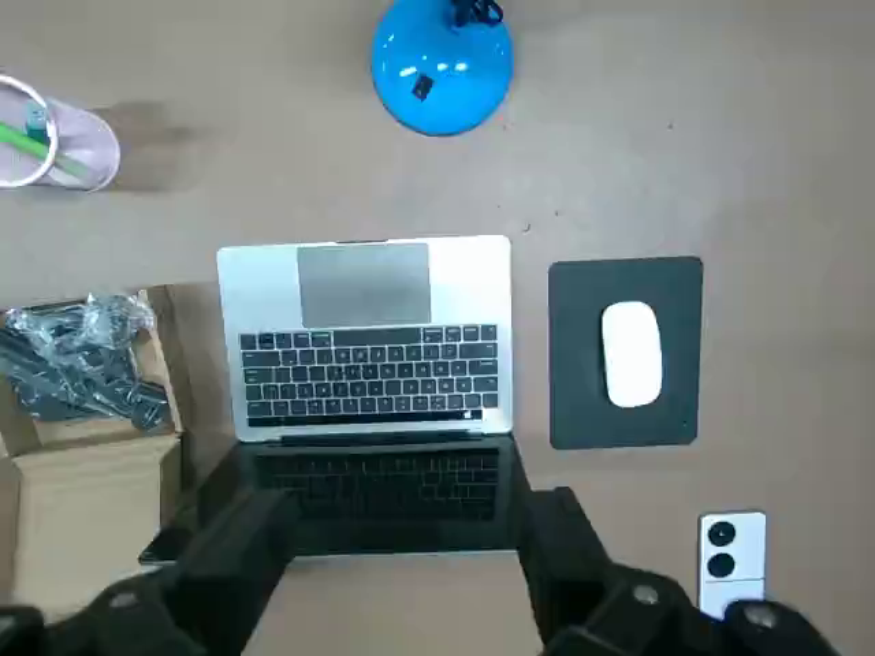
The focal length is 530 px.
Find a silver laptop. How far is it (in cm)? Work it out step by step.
Pixel: (357, 338)
Edges: (227, 347), (511, 333)
Apparent size = sqrt((511 - 227)^2 + (347 - 333)^2) = 284 px
Actual size ≈ 30.4 cm
Depth = focal length * actual size / apparent size = 530 * 30.4 / 284 = 56.7 cm
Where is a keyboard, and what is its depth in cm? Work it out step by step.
Pixel: (435, 372)
Edges: (245, 380), (496, 371)
Apparent size = sqrt((496 - 245)^2 + (380 - 371)^2) = 251 px
Actual size ≈ 27.2 cm
Depth = focal length * actual size / apparent size = 530 * 27.2 / 251 = 57.4 cm
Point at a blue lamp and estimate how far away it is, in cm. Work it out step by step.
Pixel: (442, 55)
Edges: (372, 67), (512, 67)
Apparent size = 512 - 372 = 140 px
Actual size ≈ 13.6 cm
Depth = focal length * actual size / apparent size = 530 * 13.6 / 140 = 51.5 cm
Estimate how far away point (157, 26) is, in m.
0.517
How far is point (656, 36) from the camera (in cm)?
51.8
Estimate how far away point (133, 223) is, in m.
0.548
